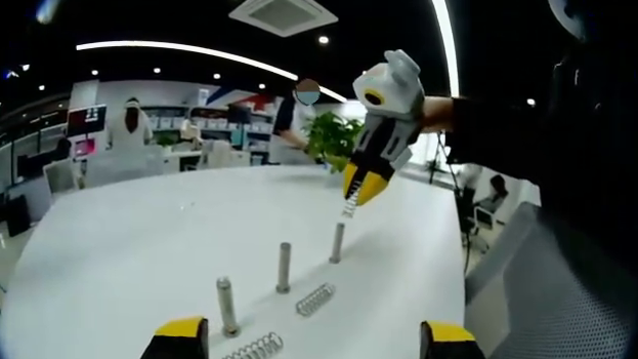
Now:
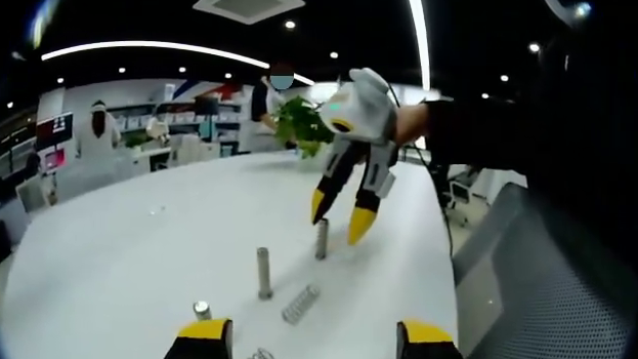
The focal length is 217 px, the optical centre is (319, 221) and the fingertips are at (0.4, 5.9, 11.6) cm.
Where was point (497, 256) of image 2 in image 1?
[508, 274]
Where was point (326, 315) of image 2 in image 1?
[339, 313]
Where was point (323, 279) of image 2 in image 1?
[337, 280]
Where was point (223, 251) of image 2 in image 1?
[247, 248]
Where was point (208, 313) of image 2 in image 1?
[229, 290]
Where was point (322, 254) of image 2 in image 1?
[336, 259]
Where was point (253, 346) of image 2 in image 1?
[265, 330]
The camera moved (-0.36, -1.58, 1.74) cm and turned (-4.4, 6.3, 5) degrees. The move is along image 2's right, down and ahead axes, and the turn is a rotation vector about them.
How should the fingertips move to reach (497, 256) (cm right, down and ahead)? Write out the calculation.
Same point in image 1: (508, 274)
Lens distortion: too large to triangulate
Depth ≈ 22.6 cm
Right of the camera ≈ 25.0 cm
Down from the camera ≈ 5.0 cm
Offset = (right, down, depth) − fingertips = (25.0, 5.0, 22.6) − (0.4, 5.9, 11.6) = (24.6, -0.9, 11.0) cm
Between the fingers? no
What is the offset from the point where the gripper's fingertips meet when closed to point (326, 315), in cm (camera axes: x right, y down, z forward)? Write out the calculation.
Same point in image 1: (339, 313)
Lens distortion: small
Without the rotation = (339, 313) rotated by (4.4, -6.3, -5) degrees = (322, 292)
Shift in y = 292 − 315 = -23 px
Pixels from centre = 292 − 221 = 71 px
Depth = (focal length × move down − pixels from centre × move ahead) ÷ shift = (217 × (-1.58) − 71 × 1.74) ÷ (-23) = (-342.86 − 123.54) ÷ (-23) = -466.4 ÷ (-23) = 20.3 cm
Right of the camera ≈ 0.7 cm
Down from the camera ≈ 9.4 cm
Offset = (right, down, depth) − fingertips = (0.7, 9.4, 20.3) − (0.4, 5.9, 11.6) = (0.3, 3.5, 8.7) cm
Between the fingers? no
